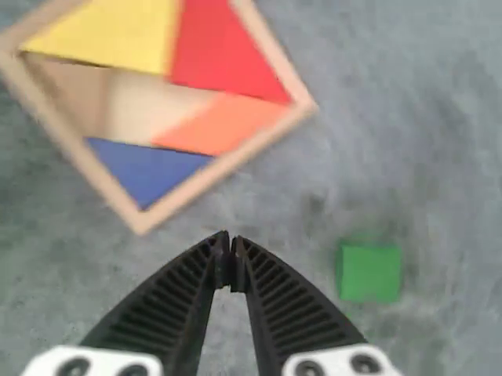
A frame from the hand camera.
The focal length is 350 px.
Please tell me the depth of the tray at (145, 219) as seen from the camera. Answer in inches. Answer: 7.8
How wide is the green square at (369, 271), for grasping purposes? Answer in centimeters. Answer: 4.0
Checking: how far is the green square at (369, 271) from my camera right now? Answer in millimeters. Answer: 215
